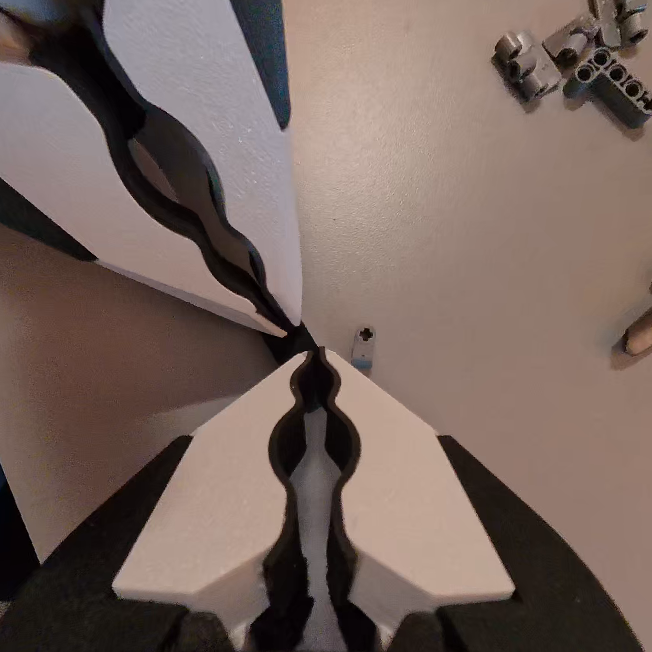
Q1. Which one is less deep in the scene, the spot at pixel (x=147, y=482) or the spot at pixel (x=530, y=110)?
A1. spot at pixel (x=147, y=482)

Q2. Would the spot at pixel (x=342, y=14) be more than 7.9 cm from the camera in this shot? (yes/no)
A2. yes

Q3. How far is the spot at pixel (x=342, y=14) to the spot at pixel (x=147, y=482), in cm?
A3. 18.9

